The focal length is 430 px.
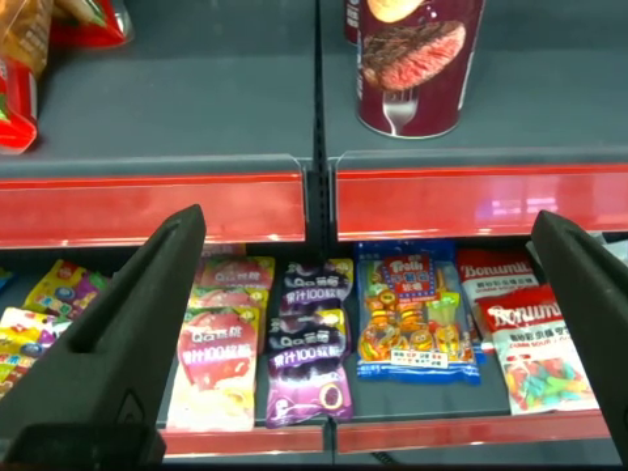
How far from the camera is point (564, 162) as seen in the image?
0.226 metres

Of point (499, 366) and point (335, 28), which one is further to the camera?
point (499, 366)

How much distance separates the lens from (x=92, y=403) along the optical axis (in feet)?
0.231

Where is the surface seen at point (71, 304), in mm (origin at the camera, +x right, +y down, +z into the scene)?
(-361, 104, 656)

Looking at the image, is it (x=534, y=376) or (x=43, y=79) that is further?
(x=534, y=376)

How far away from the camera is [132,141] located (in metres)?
0.252

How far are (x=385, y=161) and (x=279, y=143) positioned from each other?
6.2 cm

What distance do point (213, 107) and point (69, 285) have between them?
0.531 meters

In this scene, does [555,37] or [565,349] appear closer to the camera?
[555,37]

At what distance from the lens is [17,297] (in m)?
0.676

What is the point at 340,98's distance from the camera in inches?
11.01

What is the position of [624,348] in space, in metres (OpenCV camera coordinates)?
(0.065, 0.024, 0.084)

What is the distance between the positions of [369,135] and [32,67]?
23.2 centimetres

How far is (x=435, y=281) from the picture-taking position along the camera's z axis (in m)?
0.615

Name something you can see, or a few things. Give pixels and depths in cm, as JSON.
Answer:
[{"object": "red shelf lip", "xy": [118, 207], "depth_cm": 23.9}, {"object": "maroon can", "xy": [412, 66], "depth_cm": 21.5}]

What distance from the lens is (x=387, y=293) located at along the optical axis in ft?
1.971

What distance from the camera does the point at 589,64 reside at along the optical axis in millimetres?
307

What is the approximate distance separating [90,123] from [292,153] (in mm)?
132
